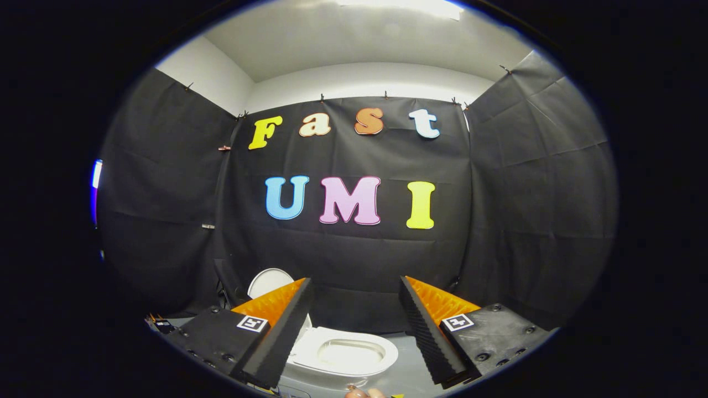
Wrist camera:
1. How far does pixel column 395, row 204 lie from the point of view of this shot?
I'd estimate 38.5 in.
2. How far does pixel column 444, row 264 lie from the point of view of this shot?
I'd estimate 35.9 in.
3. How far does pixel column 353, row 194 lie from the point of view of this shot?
I'd estimate 39.8 in.
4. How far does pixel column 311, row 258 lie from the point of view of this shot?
I'd estimate 38.5 in.
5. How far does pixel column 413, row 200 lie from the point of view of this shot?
I'd estimate 38.3 in.
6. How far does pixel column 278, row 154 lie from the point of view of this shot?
I'd estimate 44.5 in.
